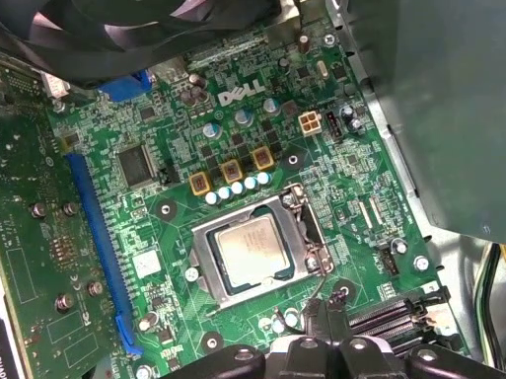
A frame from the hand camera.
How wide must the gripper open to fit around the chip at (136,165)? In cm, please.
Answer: 1.6 cm
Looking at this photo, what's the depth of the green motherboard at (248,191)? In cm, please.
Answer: 21.4 cm
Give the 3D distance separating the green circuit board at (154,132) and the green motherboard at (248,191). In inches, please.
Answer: 2.5 in
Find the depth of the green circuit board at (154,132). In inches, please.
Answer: 8.7 in
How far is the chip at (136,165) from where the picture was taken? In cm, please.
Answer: 21.6 cm
